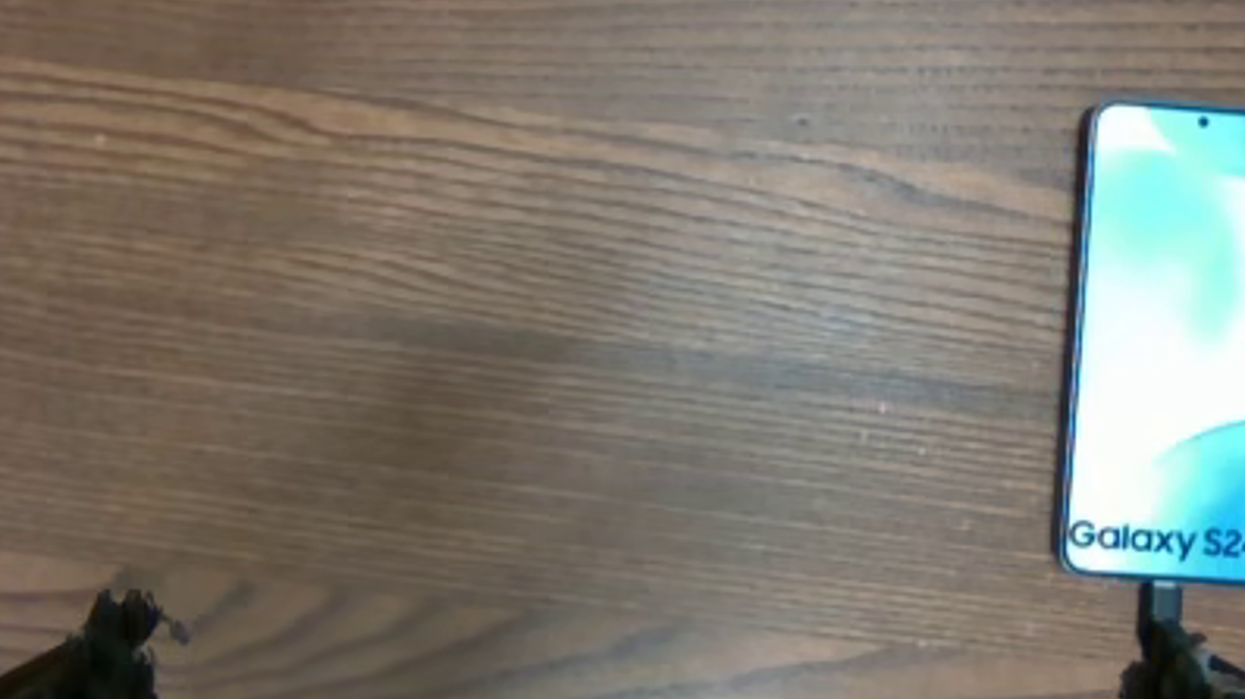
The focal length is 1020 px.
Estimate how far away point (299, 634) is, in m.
0.34
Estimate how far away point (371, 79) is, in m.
0.34
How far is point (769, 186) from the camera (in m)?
0.34
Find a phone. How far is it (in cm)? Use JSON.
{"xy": [1196, 170], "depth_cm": 33.7}
